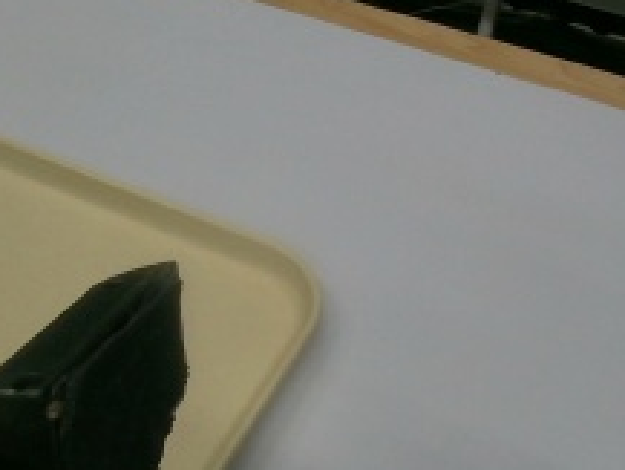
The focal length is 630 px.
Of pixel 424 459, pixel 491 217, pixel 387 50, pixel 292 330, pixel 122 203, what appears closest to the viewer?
pixel 424 459

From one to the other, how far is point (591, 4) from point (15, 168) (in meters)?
1.630

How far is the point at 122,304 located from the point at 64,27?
0.387 m

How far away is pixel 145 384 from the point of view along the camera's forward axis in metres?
0.079

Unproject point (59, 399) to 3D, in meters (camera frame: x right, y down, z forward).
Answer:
(-0.025, 0.016, 0.063)

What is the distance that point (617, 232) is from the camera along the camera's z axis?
0.296m

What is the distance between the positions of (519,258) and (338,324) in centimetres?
9.4

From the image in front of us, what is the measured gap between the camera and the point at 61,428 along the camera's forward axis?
63 millimetres

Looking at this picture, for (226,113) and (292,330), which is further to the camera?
(226,113)

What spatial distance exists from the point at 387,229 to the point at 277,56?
17.1 cm

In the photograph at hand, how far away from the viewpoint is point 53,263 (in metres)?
0.255

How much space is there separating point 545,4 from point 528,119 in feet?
6.085

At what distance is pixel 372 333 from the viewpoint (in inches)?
9.49

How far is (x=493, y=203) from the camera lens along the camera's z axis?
1.008ft

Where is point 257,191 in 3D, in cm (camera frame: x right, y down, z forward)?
(-2.5, -2.0, 30.2)

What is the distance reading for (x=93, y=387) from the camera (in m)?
0.068

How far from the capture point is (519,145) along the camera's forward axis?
0.348m

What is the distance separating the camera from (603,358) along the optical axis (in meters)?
0.237

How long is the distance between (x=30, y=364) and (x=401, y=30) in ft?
1.570

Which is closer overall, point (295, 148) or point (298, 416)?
point (298, 416)

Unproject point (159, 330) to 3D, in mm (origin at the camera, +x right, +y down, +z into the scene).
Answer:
(-20, 13, 83)

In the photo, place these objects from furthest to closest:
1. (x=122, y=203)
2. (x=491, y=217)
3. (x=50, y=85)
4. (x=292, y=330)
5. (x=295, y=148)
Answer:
(x=50, y=85) → (x=295, y=148) → (x=491, y=217) → (x=122, y=203) → (x=292, y=330)

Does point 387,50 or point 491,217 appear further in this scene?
point 387,50
